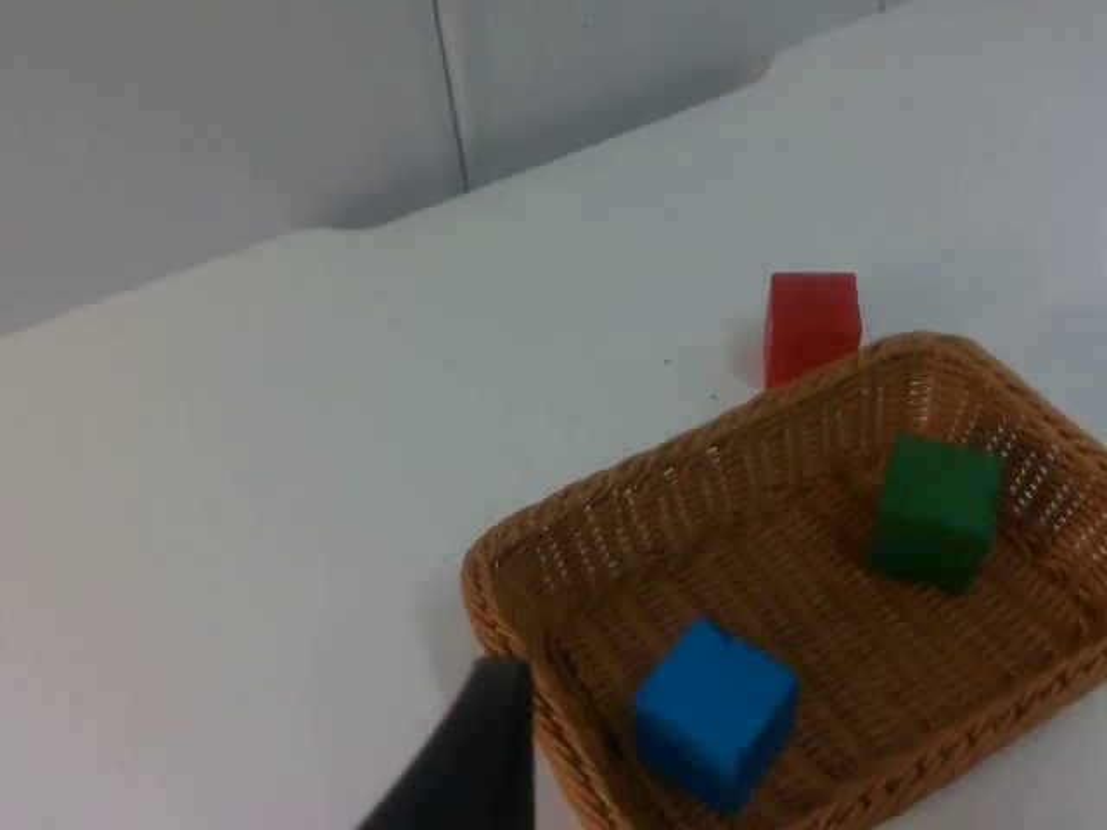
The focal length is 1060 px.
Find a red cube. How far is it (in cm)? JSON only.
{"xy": [813, 320], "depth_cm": 58.7}
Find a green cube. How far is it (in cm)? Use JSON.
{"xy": [936, 519], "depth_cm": 47.7}
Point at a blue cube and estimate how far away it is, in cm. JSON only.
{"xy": [716, 704], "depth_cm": 42.3}
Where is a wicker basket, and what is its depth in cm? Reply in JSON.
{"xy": [735, 526], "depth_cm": 54.3}
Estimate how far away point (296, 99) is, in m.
0.688
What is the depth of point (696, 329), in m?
0.665
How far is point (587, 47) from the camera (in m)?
0.778
